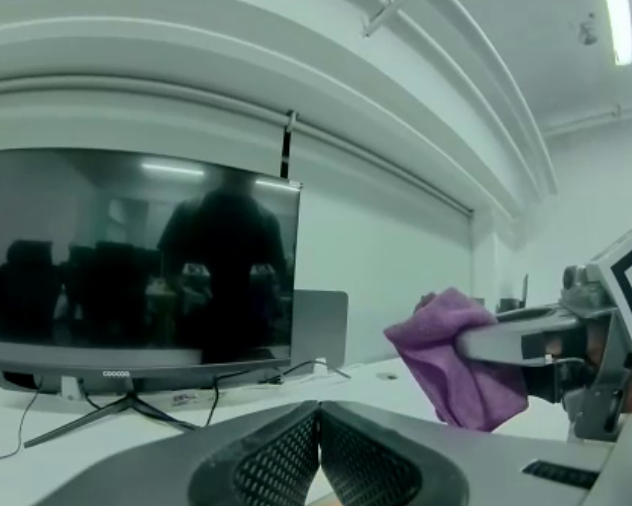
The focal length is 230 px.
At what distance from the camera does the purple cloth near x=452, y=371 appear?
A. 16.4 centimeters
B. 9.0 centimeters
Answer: A
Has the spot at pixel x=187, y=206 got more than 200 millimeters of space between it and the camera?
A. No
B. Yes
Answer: B
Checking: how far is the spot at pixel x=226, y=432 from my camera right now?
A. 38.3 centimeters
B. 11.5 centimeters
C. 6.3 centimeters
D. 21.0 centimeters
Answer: C
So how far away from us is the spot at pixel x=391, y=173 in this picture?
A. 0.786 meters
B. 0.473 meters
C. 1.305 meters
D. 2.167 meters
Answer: C
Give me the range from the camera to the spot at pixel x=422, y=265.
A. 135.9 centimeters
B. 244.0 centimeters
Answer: A
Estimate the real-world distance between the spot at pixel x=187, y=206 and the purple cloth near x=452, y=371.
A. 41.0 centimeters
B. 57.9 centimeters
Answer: A
